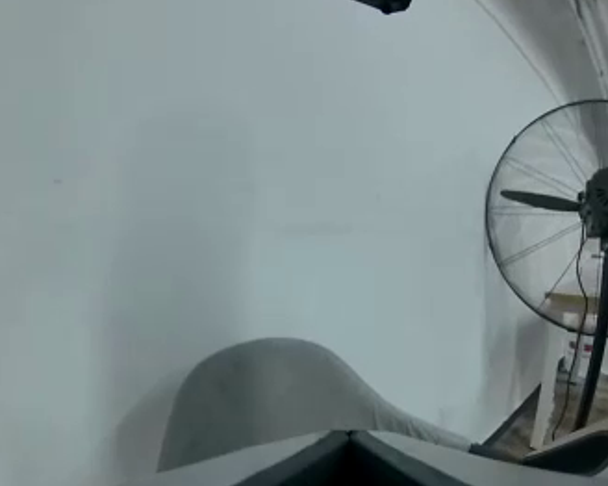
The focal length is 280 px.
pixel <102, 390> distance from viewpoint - 14 in
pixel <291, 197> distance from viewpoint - 21 in
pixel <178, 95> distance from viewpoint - 17 in
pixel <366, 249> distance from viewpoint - 24 in
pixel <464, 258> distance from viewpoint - 31 in
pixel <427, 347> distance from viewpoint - 27 in
